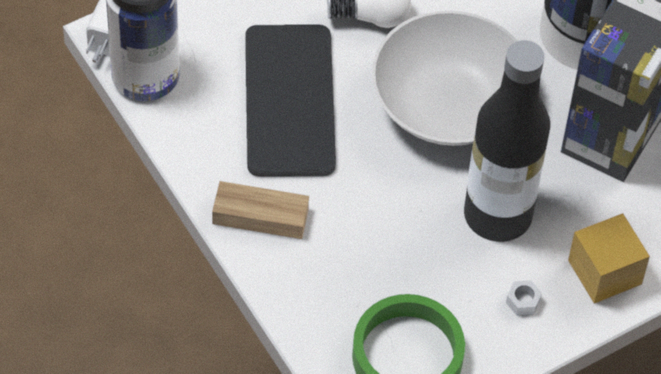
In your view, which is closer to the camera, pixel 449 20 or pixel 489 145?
pixel 489 145

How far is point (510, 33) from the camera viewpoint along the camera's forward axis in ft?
7.032

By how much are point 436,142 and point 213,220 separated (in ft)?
0.666

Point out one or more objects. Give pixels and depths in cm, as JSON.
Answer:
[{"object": "bowl", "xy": [440, 73], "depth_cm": 216.5}, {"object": "bottle", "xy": [509, 149], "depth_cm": 195.9}]

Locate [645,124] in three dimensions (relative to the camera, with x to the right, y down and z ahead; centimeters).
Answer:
(26.9, -5.4, 207.6)

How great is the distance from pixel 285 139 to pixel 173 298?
0.898m

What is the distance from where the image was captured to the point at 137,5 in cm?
202.2

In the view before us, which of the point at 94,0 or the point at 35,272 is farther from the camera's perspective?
the point at 94,0

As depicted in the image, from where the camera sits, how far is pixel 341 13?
2.174 meters

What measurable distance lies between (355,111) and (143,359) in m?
0.874

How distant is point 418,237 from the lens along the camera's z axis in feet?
6.814

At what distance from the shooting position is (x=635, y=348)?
2967 mm

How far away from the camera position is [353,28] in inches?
86.36

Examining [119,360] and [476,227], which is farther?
[119,360]

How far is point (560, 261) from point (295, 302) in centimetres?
22.9

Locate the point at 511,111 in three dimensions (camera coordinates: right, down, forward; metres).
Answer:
(0.144, -0.060, 1.937)

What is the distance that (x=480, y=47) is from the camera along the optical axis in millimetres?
2162

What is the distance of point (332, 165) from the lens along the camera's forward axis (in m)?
2.103
